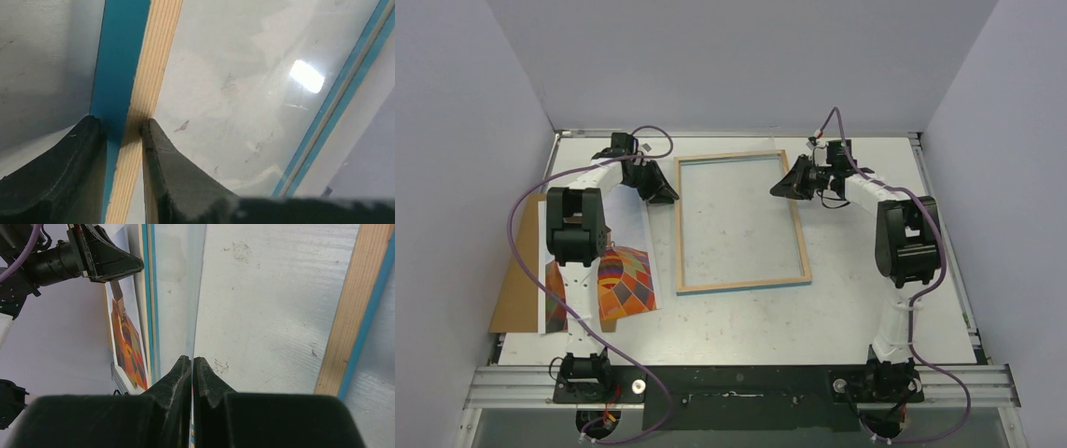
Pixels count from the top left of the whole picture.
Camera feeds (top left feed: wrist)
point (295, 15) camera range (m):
0.25
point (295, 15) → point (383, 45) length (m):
0.28
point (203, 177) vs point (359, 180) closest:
point (203, 177)
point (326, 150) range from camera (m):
0.63
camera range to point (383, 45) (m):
0.48
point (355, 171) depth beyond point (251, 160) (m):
0.55
